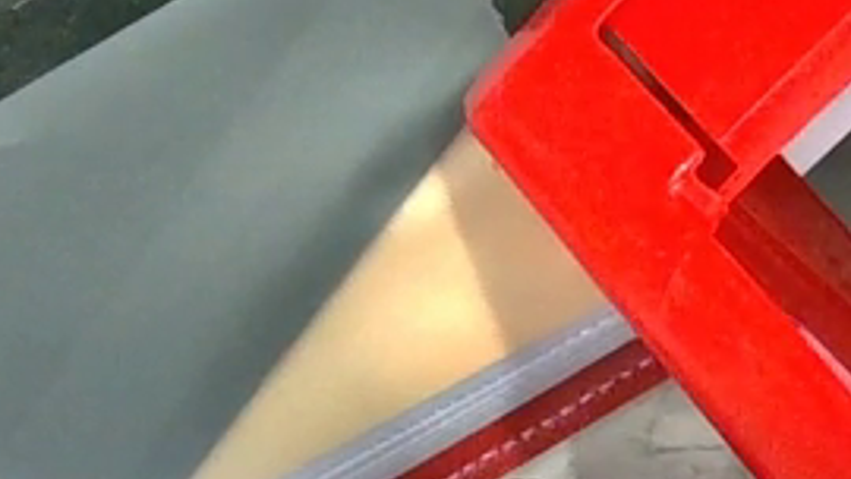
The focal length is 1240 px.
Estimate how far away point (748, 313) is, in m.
0.098
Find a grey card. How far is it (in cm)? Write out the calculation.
Pixel: (64, 288)
Opposite edges: (52, 70), (245, 402)
Span in pixels = √((245 − 52)² + (402 − 70)²) = 384 px
Real span ≈ 4.0 cm
Distance from the camera = focal length × real span / span in pixels = 1240 × 4.0 / 384 = 12.9 cm
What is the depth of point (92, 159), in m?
0.127
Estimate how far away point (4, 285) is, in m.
0.131
